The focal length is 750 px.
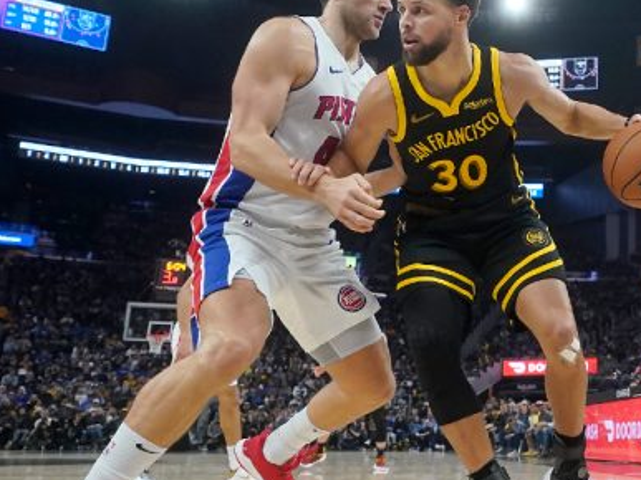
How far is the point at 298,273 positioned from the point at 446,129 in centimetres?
80

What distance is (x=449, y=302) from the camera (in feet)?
9.28

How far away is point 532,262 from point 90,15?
24.9 metres

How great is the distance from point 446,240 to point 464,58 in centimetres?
72

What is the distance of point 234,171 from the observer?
111 inches

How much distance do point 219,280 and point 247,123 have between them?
0.53m

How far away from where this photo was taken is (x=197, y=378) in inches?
88.0

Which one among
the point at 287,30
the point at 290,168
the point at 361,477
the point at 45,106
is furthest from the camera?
the point at 45,106

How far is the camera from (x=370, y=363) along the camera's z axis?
9.90 ft

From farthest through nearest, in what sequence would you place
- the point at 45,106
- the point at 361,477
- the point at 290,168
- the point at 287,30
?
the point at 45,106 > the point at 361,477 > the point at 287,30 > the point at 290,168

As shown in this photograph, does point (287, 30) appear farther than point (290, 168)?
Yes

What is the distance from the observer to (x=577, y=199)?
33090 mm

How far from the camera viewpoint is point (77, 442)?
16.5 m

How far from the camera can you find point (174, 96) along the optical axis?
26442 millimetres

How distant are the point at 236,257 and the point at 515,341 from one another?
27068 mm

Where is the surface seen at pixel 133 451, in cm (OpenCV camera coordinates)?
(-53, 60, 216)

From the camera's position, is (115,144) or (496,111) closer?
(496,111)

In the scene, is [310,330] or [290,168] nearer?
[290,168]

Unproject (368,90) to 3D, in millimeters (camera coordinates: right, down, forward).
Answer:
(189, -589, 2943)

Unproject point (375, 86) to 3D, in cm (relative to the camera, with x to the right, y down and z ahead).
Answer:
(21, -60, 294)

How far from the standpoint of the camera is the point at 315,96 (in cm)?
281

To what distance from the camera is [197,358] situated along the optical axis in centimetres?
228

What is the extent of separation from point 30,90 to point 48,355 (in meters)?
8.79
